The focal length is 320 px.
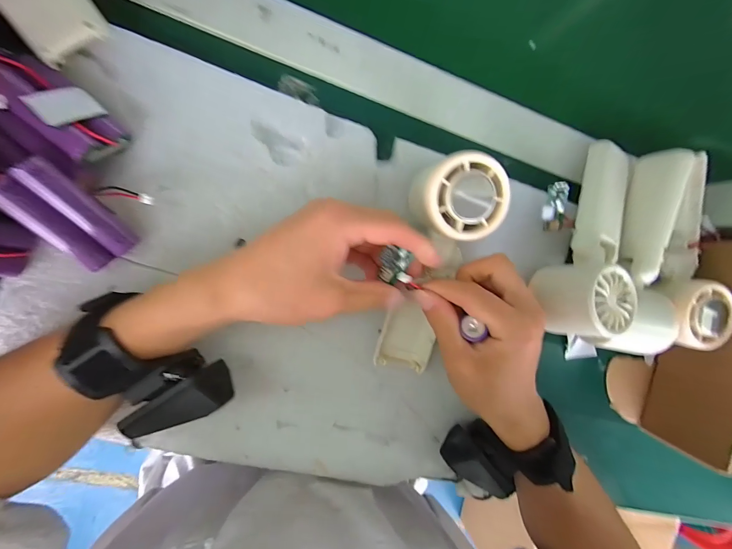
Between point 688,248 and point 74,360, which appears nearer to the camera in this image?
point 74,360

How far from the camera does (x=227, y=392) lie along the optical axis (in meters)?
0.209

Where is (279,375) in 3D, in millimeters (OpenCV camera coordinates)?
(-69, 81, 256)

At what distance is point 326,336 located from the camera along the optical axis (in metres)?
0.255

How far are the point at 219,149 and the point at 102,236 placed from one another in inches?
3.64

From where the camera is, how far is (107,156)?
20.4cm

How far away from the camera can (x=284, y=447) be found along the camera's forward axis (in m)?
0.259

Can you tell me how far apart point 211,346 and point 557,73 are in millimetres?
796

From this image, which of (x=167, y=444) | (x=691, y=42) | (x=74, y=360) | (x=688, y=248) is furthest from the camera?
(x=691, y=42)

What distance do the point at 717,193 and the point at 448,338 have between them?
1.105 ft

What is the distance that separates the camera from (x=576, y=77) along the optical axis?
0.610 m

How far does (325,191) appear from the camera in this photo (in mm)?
243

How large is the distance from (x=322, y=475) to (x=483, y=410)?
5.69 inches

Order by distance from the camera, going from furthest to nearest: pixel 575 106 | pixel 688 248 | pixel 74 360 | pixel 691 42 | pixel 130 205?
1. pixel 575 106
2. pixel 691 42
3. pixel 688 248
4. pixel 130 205
5. pixel 74 360

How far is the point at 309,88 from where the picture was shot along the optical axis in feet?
0.798

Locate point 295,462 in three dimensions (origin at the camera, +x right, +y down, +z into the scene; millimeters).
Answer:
(-57, 152, 260)

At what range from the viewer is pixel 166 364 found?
0.658 ft

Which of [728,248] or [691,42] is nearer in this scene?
[728,248]

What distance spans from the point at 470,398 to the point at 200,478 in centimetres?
24.1

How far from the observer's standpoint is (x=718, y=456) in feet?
0.867

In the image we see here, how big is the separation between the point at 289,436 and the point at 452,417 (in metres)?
0.138

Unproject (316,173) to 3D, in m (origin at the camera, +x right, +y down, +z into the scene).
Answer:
(-0.037, -0.075, 0.240)

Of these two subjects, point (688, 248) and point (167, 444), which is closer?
point (167, 444)
